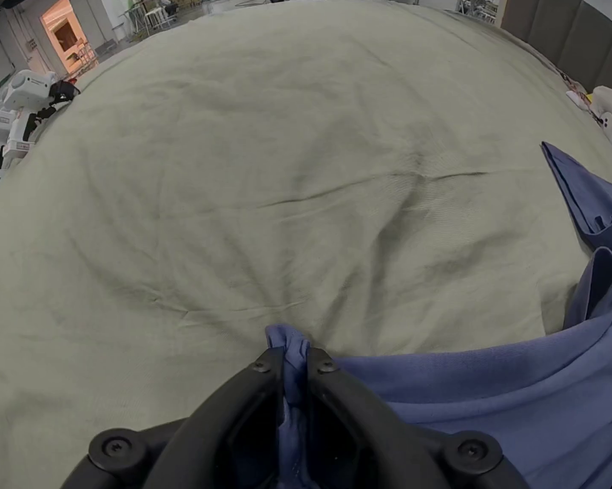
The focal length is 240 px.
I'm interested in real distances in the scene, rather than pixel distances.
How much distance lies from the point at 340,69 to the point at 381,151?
129 mm

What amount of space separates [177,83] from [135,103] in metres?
0.056

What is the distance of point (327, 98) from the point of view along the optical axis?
169mm

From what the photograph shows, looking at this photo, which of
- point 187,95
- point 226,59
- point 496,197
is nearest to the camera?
point 496,197

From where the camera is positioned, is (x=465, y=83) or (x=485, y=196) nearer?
(x=485, y=196)

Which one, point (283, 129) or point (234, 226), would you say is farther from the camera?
point (283, 129)

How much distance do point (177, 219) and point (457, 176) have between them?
0.173 meters

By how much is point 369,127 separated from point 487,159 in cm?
9.2

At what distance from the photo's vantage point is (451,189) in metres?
0.126

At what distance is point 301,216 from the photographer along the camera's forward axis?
0.401ft

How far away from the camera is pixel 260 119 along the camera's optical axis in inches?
6.27

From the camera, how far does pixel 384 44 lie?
9.39 inches

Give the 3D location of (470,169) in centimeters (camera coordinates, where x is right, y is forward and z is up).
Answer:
(11.1, 13.3, 5.0)

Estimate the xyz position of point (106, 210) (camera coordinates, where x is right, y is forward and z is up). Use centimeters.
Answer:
(-14.2, 13.3, 2.5)

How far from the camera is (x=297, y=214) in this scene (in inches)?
4.81

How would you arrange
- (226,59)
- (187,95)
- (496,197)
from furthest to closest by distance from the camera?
(226,59)
(187,95)
(496,197)

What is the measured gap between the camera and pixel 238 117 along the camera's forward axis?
163mm

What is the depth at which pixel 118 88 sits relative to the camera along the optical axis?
25.3 cm

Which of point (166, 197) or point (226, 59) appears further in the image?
point (226, 59)

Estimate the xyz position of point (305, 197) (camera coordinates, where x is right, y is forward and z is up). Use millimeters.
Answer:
(0, 125, 25)

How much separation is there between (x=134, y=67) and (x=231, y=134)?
0.406 meters

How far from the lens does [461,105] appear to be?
0.170 metres

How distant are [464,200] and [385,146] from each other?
2.34 inches
